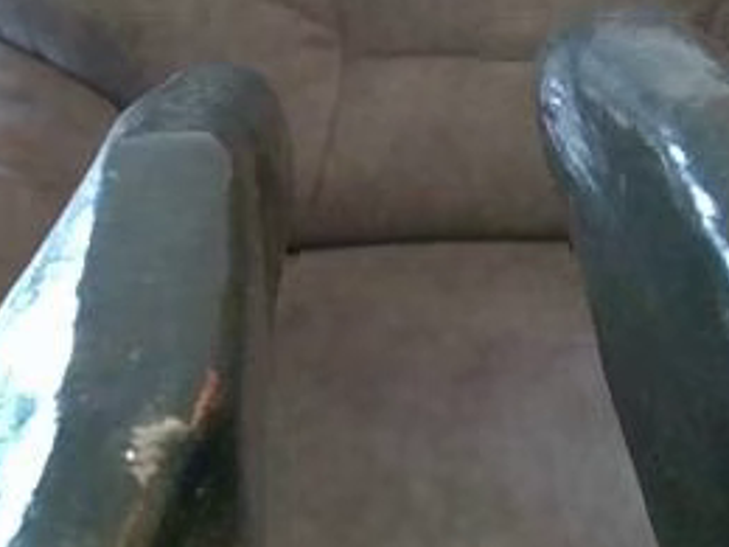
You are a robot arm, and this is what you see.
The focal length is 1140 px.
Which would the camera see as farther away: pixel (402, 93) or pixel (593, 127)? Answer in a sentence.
In terms of distance to the camera, between pixel (402, 93) and pixel (593, 127) the larger belongs to pixel (402, 93).

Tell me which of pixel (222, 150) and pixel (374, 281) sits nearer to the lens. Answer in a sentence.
In the comparison between pixel (222, 150) and pixel (374, 281), the closer to the camera is pixel (222, 150).

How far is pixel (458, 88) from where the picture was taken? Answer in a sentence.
The photo places pixel (458, 88) at a depth of 681 mm.

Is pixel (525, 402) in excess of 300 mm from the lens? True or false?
true

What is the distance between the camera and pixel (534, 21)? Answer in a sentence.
From the viewpoint of this photo, pixel (534, 21) is 671 mm away.

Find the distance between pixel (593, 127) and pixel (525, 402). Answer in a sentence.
Between pixel (593, 127) and pixel (525, 402), the distance is 506 mm.

